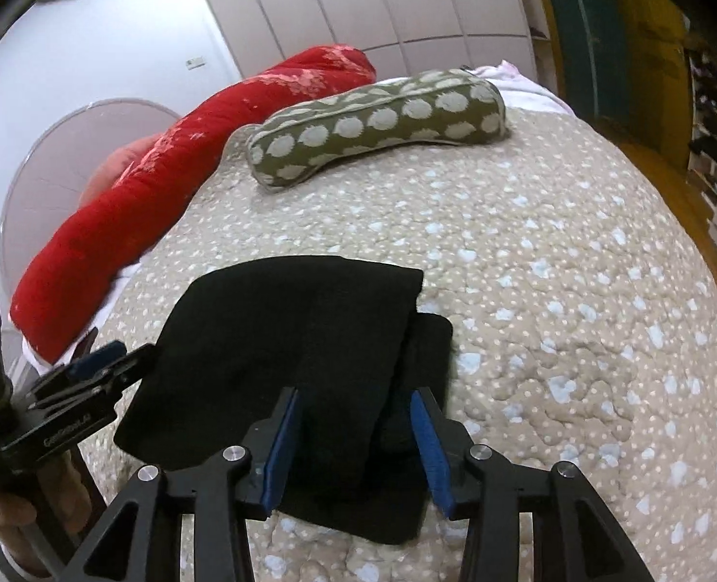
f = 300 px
**Is the point at (375, 175) nearer the camera than the point at (304, 378) is? Answer yes or no.**
No

**Find the depth of the point at (358, 120).**
The range from the camera to the point at (358, 120) is 37.1 cm.

**Estimate the camera's range to the point at (170, 386).**
Looking through the camera, the point at (170, 386) is about 16.2 cm away.

**How far would I have to move to get from the point at (304, 378) to the point at (170, 386) in a straight line?**
The point at (170, 386) lies at a distance from the point at (304, 378) of about 10.1 cm.

**Find the distance between the point at (453, 398) and the point at (358, 120).**
The actual distance between the point at (453, 398) and the point at (358, 120) is close to 37.4 cm.

